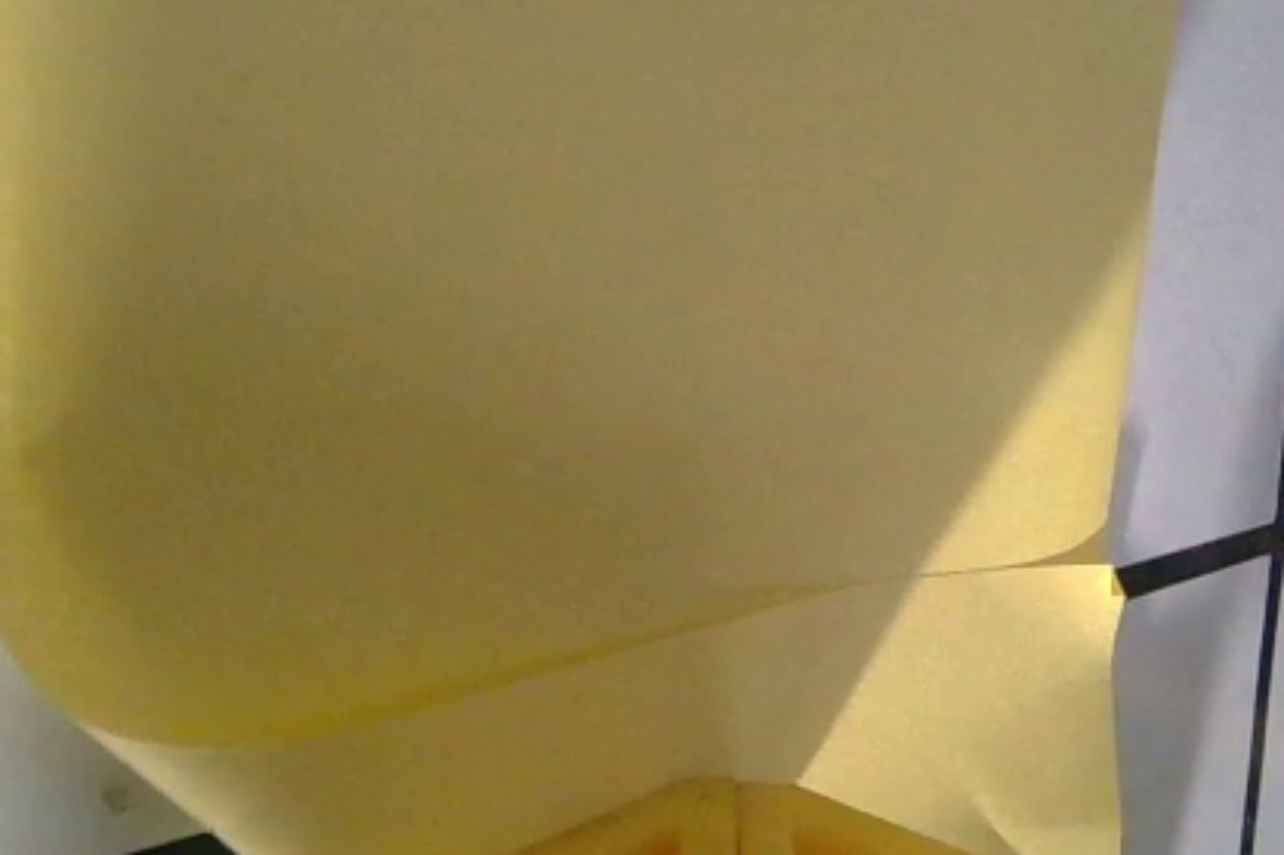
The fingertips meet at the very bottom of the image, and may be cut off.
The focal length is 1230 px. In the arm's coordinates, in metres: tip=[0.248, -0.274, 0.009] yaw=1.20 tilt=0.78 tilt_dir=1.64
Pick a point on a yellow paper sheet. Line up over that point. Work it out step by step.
Yellow paper sheet: at (557, 106)
Where the gripper would land: (707, 835)
Offset right in the image ≈ -0.013 m
Offset up in the image ≈ 0.055 m
Image right, in the arm's axes = (cos(yaw), sin(yaw)) = (cos(1.20), sin(1.20)) = (0.362, 0.932)
Image up, in the arm's axes = (-sin(yaw), cos(yaw)) = (-0.932, 0.362)
Move = offset right × image right + offset up × image up = -0.013 × (0.362, 0.932) + 0.055 × (-0.932, 0.362) = (-0.056, 0.008) m
Target = tip + move = (0.248, -0.274) + (-0.056, 0.008) = (0.192, -0.266) m
Distance to move = √((-0.056)² + 0.008²) = 0.057 m
Lined up already (within 0.02 m)? 0.057 ≥ 0.02, so no
